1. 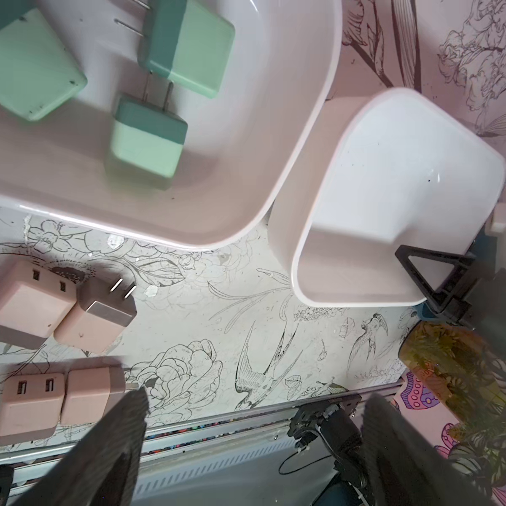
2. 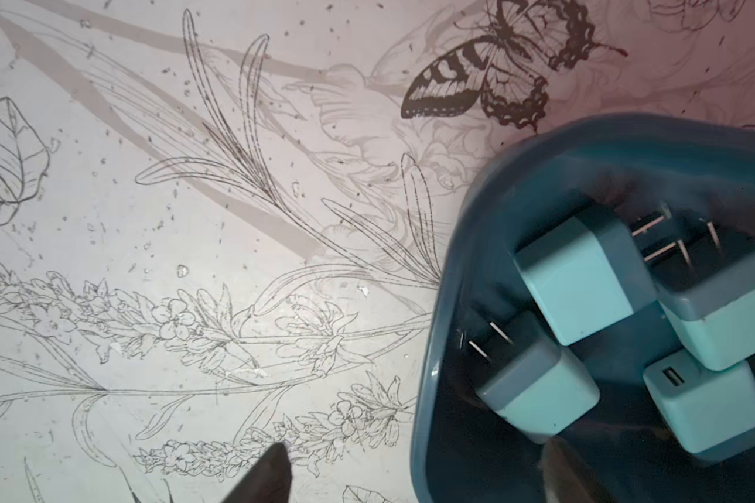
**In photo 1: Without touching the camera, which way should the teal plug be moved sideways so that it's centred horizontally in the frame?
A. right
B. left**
A

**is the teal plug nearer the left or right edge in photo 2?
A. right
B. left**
A

